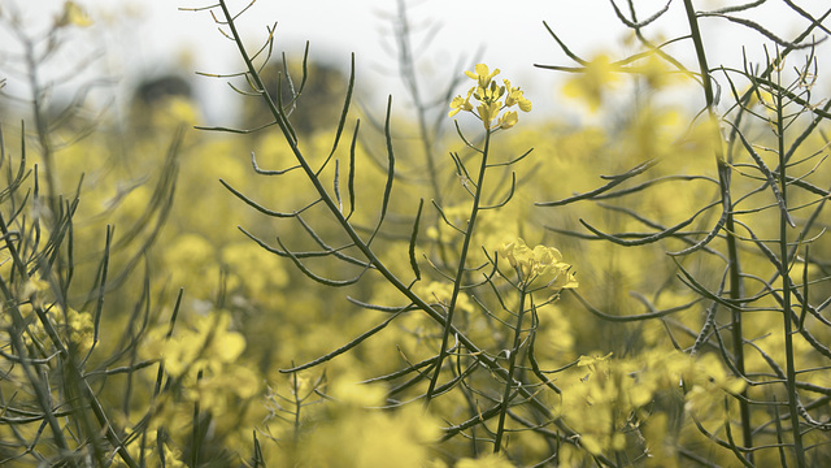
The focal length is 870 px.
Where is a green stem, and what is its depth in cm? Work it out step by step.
Location: (461, 267)
Edge pixels: (425, 407), (490, 131)
Span in pixels = sqrt((490 - 425)**2 + (407 - 131)**2) = 284 px
Actual span ~ 15.8 cm
Depth = focal length * actual span / span in pixels = 870 * 15.8 / 284 = 48.4 cm
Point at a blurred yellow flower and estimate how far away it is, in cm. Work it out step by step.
Location: (592, 81)
Edge pixels: (569, 96), (610, 63)
Span in pixels = sqrt((610 - 569)**2 + (96 - 63)**2) = 53 px
Actual span ~ 3.9 cm
Depth = focal length * actual span / span in pixels = 870 * 3.9 / 53 = 64.0 cm
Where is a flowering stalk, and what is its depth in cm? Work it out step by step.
Location: (487, 118)
Edge pixels: (425, 407), (497, 69)
Span in pixels = sqrt((497 - 425)**2 + (407 - 69)**2) = 346 px
Actual span ~ 20.6 cm
Depth = focal length * actual span / span in pixels = 870 * 20.6 / 346 = 51.8 cm
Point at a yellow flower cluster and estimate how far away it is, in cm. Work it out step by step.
Location: (491, 99)
Edge pixels: (453, 98), (530, 109)
Span in pixels = sqrt((530 - 453)**2 + (109 - 98)**2) = 78 px
Actual span ~ 4.6 cm
Depth = focal length * actual span / span in pixels = 870 * 4.6 / 78 = 51.3 cm
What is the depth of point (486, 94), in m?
0.517
